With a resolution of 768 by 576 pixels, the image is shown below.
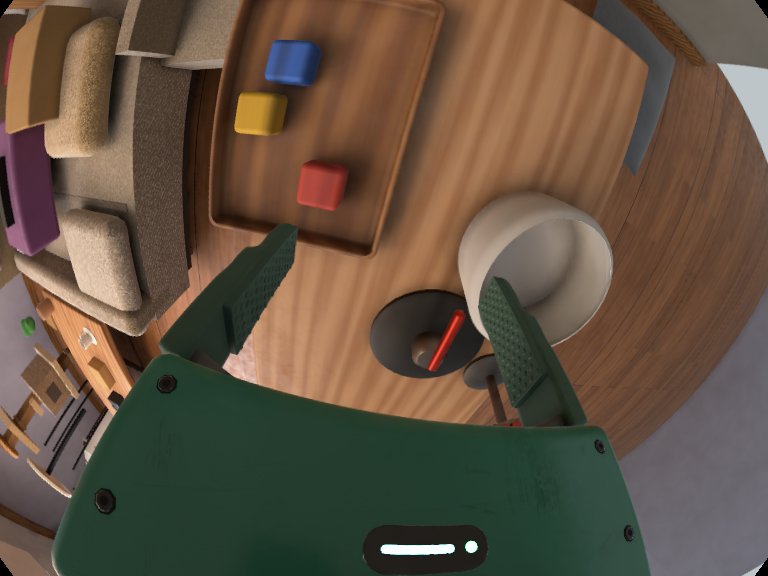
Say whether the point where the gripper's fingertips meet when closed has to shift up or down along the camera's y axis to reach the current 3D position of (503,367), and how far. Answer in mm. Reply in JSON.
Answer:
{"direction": "down", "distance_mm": 45}

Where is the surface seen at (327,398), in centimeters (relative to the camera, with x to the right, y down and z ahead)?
(-13.3, 25.9, 62.1)

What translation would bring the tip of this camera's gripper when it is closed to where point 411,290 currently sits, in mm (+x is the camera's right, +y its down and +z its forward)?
(39, 14, 306)

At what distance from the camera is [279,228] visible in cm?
12.6

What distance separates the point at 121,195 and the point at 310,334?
3.110ft

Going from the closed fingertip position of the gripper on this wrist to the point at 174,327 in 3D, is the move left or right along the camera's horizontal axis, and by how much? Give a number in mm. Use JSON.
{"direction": "left", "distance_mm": 63}

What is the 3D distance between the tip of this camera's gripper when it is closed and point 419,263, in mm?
286

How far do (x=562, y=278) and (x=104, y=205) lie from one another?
57.90 inches

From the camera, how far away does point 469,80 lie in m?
0.281

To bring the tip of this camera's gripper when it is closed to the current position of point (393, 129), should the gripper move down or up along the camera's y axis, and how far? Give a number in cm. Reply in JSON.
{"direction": "up", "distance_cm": 19.0}

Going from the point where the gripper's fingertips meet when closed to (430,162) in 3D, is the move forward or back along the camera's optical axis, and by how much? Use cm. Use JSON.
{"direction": "forward", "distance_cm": 19.9}

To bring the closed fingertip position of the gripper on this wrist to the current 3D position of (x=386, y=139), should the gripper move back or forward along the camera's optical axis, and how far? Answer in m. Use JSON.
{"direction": "forward", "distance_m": 0.180}

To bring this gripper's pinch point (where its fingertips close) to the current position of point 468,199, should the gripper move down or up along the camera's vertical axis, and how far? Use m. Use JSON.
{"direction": "up", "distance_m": 0.113}

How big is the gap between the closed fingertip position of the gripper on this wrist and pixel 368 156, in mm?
252

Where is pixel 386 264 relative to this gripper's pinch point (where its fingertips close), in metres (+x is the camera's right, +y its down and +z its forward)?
(-0.002, -0.026, 0.283)

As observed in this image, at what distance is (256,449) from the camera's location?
0.035 meters

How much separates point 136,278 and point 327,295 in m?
0.972

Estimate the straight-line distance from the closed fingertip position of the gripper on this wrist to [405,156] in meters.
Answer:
0.256

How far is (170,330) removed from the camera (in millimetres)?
61

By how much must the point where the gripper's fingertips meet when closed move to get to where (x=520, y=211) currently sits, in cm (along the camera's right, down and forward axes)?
(15.1, -7.8, 14.4)
